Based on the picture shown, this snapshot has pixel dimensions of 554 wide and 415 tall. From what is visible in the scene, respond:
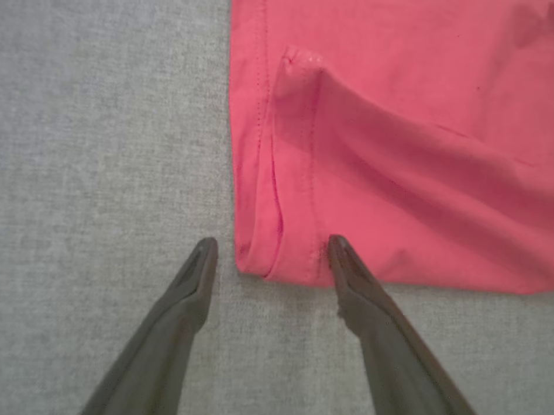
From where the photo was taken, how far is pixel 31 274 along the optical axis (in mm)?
91

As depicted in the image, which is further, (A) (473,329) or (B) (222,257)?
(A) (473,329)

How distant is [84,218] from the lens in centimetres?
9.8

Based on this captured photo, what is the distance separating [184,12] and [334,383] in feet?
0.561

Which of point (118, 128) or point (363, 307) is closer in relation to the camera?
point (363, 307)

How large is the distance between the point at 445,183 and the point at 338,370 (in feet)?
0.299

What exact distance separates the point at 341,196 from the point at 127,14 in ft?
0.385

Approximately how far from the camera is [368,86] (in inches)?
5.49

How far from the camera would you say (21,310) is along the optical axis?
88 mm

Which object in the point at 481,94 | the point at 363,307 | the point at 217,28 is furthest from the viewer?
the point at 481,94

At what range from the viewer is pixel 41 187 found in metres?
0.096

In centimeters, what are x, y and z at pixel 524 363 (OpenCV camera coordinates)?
(13.0, 8.2, 14.3)

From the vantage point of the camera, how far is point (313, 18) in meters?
0.143

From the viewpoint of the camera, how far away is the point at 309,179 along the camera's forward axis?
0.118m

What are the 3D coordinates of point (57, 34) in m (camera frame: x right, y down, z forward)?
(-0.086, -0.068, 0.109)

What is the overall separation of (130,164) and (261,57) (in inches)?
2.86

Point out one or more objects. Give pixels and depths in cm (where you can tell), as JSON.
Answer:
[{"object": "doubled hem", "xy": [272, 172], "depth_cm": 11.3}, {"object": "diagonal ridge", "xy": [425, 149]}]

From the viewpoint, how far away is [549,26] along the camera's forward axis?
193mm
